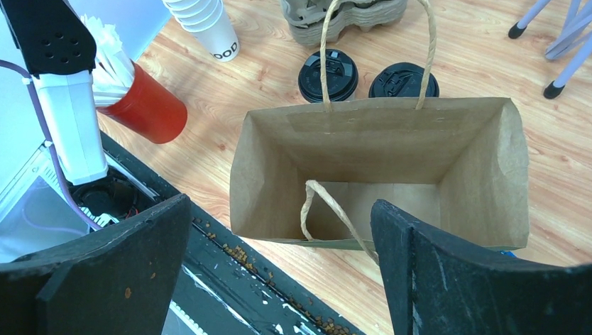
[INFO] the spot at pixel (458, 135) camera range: 0.29 m
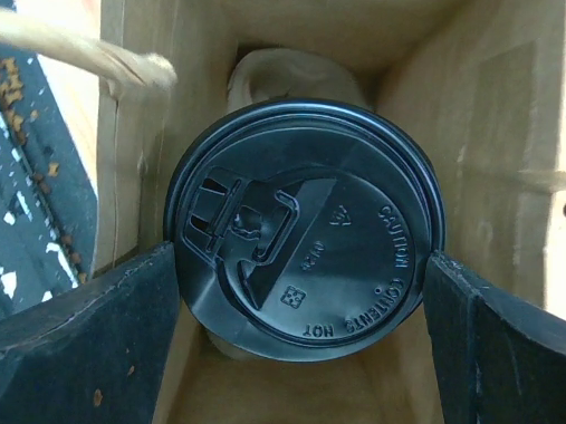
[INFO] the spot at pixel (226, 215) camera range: 0.14 m
